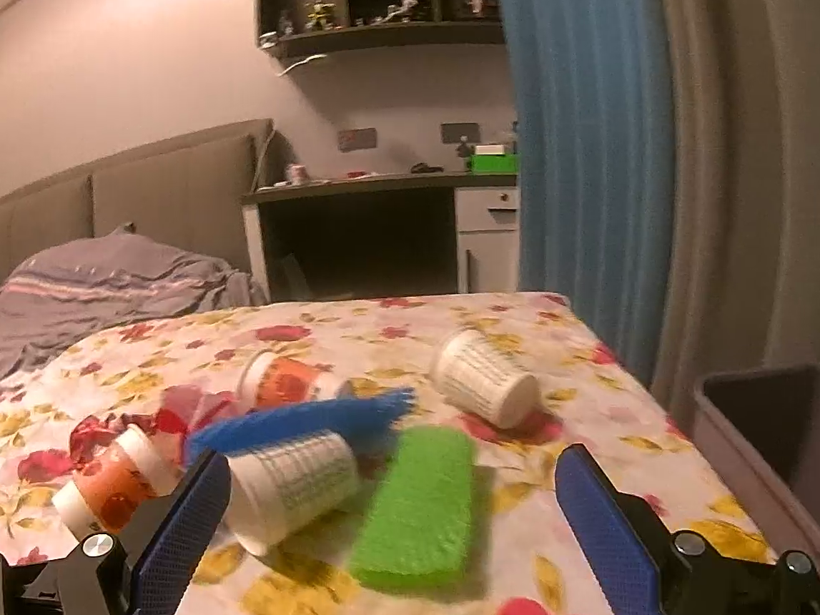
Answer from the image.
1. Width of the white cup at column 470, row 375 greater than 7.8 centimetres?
No.
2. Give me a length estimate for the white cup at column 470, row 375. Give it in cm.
~9.5 centimetres.
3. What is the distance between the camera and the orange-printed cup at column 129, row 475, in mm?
~234 millimetres.
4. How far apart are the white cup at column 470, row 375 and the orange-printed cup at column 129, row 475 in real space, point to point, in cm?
~26.6 centimetres.
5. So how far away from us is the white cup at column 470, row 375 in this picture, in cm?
~35.7 centimetres.
